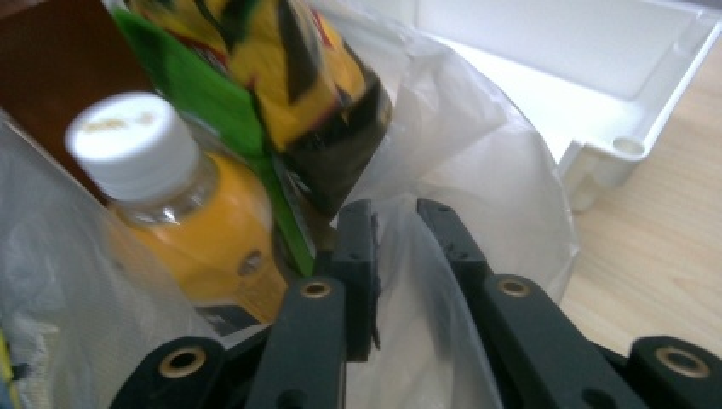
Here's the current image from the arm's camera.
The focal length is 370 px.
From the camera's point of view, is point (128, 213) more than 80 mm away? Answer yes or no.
yes
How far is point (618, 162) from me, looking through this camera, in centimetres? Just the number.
20.5
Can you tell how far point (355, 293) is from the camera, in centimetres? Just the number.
7.6
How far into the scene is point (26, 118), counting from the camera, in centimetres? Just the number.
13.0
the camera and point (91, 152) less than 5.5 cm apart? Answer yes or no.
no
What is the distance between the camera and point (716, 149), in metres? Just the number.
0.304
